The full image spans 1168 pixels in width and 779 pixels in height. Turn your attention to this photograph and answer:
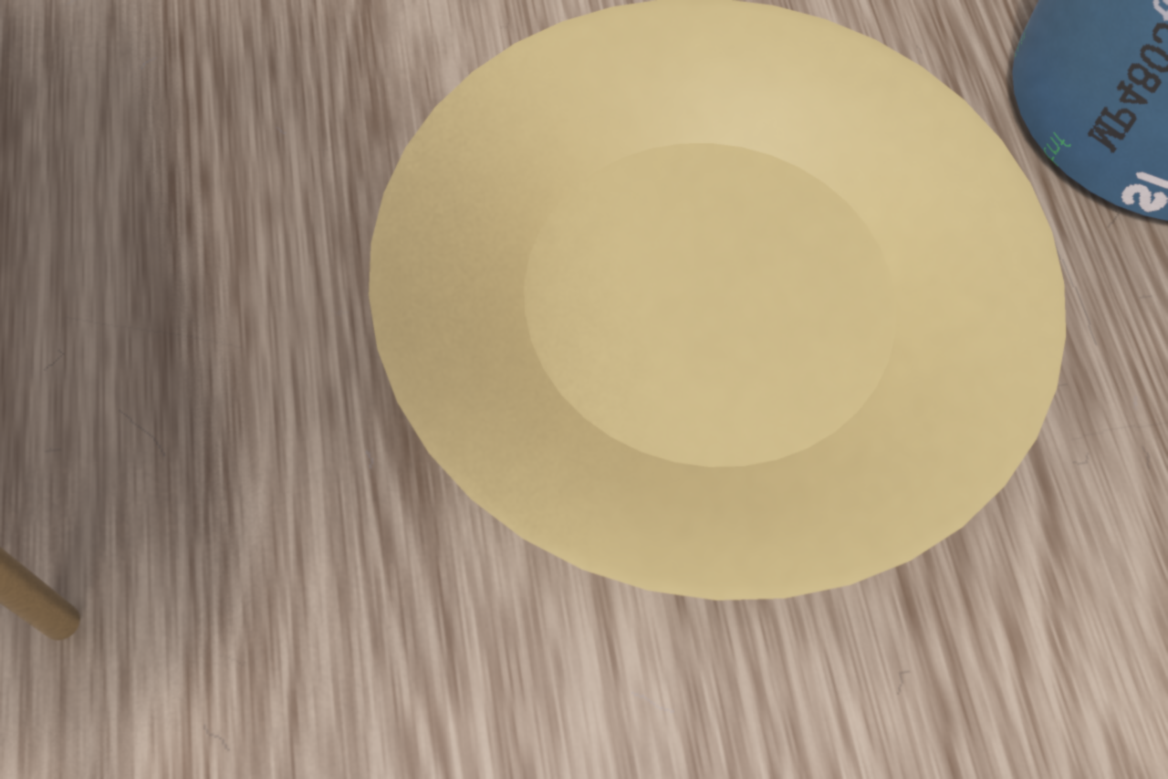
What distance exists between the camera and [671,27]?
31.0cm

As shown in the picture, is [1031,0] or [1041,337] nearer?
[1041,337]

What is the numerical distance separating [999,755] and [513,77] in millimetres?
187

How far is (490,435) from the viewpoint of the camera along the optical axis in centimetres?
26.3

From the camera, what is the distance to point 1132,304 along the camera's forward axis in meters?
0.298

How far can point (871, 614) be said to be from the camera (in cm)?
26.3

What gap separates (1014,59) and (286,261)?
0.192 metres

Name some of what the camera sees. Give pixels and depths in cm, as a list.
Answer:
- plate (717, 299): 29.1 cm

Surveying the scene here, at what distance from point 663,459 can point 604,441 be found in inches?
0.54

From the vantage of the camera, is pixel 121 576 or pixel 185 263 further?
pixel 185 263

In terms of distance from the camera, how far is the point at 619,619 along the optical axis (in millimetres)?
261

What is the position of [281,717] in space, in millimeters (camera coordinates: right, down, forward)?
(-61, 66, 250)

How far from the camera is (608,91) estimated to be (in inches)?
12.10

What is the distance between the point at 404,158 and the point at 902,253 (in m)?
0.119

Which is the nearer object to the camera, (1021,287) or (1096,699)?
(1096,699)

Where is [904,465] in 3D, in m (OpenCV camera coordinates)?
(0.068, 0.016, 0.265)

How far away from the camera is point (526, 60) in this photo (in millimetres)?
303

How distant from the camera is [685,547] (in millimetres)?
253
